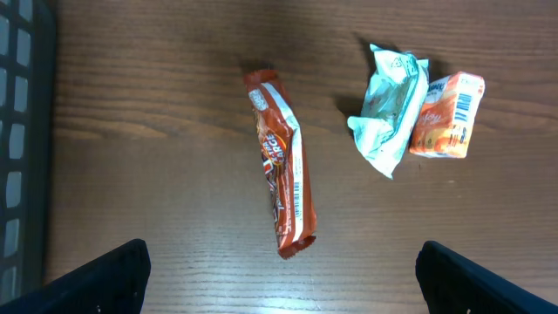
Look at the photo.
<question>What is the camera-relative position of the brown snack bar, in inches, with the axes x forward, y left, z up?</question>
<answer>[10.1, 0.0, 0.7]</answer>
